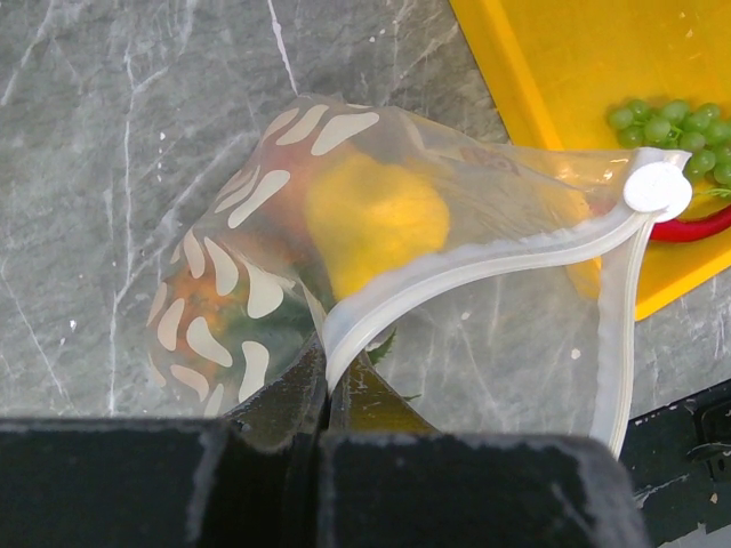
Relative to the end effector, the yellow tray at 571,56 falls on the right.
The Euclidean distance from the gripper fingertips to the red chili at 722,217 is 16.3 inches.
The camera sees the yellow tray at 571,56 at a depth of 16.3 inches.
